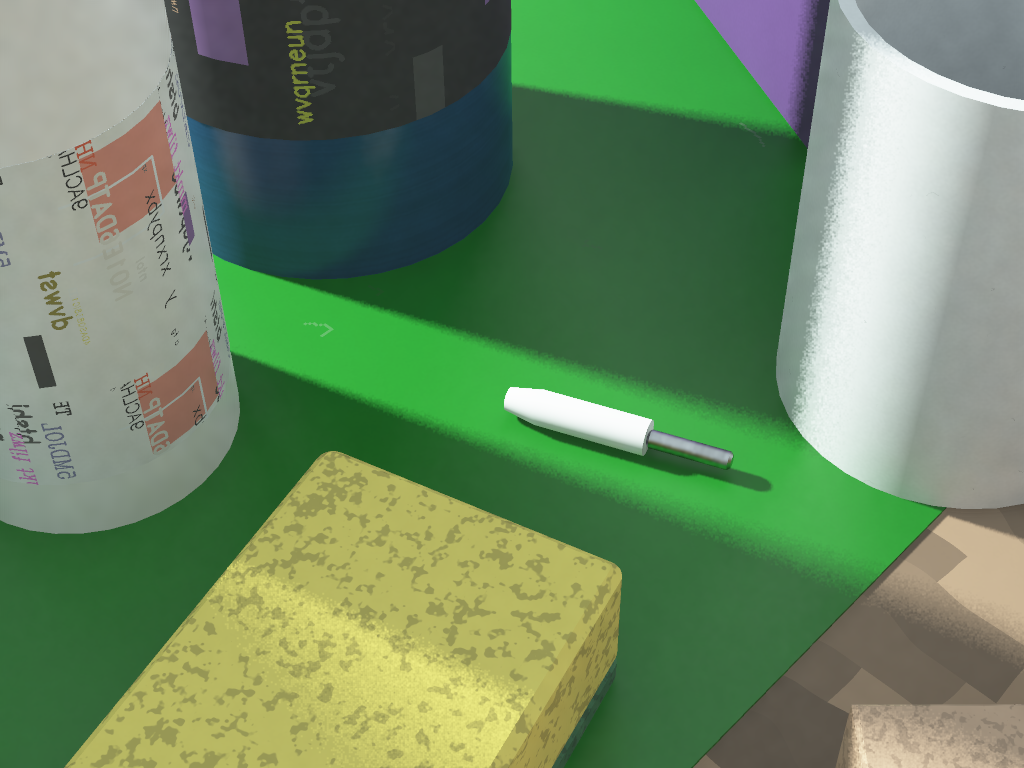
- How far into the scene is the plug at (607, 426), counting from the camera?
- Roughly 332 millimeters.
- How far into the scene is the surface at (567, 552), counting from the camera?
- Roughly 277 millimeters.
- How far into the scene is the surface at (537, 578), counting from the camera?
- Roughly 273 millimeters.
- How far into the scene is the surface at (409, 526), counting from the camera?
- Roughly 281 millimeters.
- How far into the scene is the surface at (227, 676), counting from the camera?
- Roughly 260 millimeters.
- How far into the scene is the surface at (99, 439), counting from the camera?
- Roughly 306 millimeters.
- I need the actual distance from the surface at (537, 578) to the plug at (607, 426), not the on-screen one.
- Roughly 66 millimeters.
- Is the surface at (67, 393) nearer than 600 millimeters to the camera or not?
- Yes.
